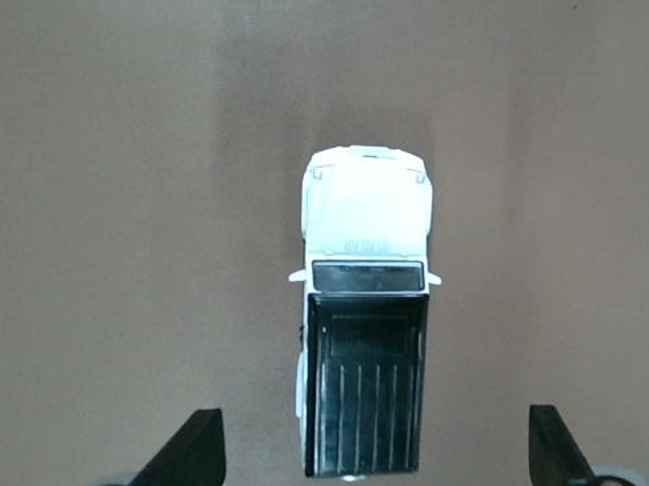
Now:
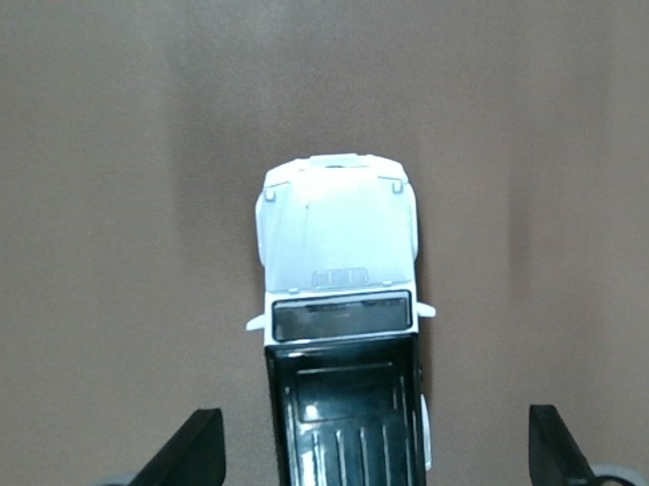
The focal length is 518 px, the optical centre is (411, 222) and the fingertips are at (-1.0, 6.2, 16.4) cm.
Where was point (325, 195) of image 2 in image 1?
[362, 178]
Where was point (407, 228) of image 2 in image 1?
[424, 211]
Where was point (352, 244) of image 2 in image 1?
[380, 220]
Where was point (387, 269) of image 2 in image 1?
[405, 243]
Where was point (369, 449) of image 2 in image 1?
[381, 383]
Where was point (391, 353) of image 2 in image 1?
[406, 308]
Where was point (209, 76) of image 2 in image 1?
[255, 65]
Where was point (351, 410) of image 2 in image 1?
[371, 350]
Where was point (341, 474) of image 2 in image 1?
[357, 401]
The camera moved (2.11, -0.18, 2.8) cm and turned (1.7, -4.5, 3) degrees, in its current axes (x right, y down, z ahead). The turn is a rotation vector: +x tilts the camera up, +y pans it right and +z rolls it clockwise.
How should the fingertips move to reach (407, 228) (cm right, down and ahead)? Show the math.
In image 1: (424, 211)
Lens distortion: small
With the camera's turn undone = (424, 211) rotated by (-1.7, 4.5, -3) degrees = (465, 225)
Shift in x = 465 - 407 = 58 px
Pixels from centre = 465 - 411 = 54 px
Depth = (focal length * move right - pixels from centre * move ahead) / shift = (518 * 2.11 - 54 * 2.8) / 58 = (1092.98 - 151.2) / 58 = 941.78 / 58 = 16.2 cm
Right of the camera = (x - centre x) * depth / focal length = (407 - 411) * 16.2 / 518 = -0.1 cm
Down from the camera = (y - centre y) * depth / focal length = (228 - 222) * 16.2 / 518 = 0.2 cm
Offset = (right, down, depth) - fingertips = (-0.1, 0.2, 16.2) - (-1.0, 6.2, 16.4) = (0.9, -6.0, -0.2) cm
Is that point where the fingertips would close? no
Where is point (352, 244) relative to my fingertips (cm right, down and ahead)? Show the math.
In image 1: (380, 220)
Lens distortion: small
With the camera's turn undone = (380, 220) rotated by (-1.7, 4.5, -3) degrees = (421, 236)
Shift in x = 421 - 352 = 69 px
Pixels from centre = 421 - 411 = 10 px
Depth = (focal length * move right - pixels from centre * move ahead) / shift = (518 * 2.11 - 10 * 2.8) / 69 = (1092.98 - 28) / 69 = 1064.98 / 69 = 15.4 cm
Right of the camera = (x - centre x) * depth / focal length = (352 - 411) * 15.4 / 518 = -1.8 cm
Down from the camera = (y - centre y) * depth / focal length = (244 - 222) * 15.4 / 518 = 0.7 cm
Offset = (right, down, depth) - fingertips = (-1.8, 0.7, 15.4) - (-1.0, 6.2, 16.4) = (-0.8, -5.5, -1.0) cm
Is that point where the fingertips would close? no
